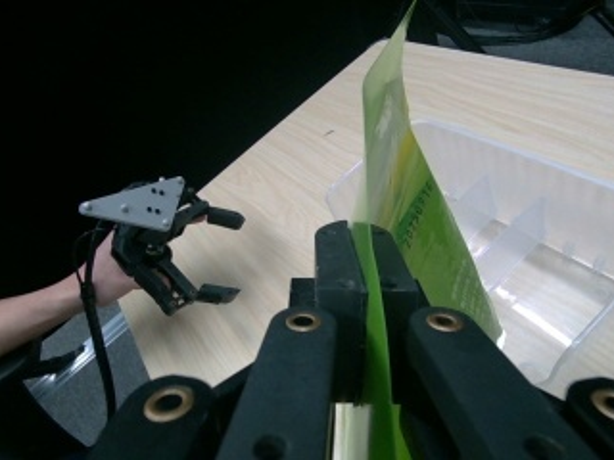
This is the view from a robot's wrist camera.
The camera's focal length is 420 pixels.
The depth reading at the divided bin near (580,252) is 34 cm.
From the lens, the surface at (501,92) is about 52 cm away.
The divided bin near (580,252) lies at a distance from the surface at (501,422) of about 35 cm.
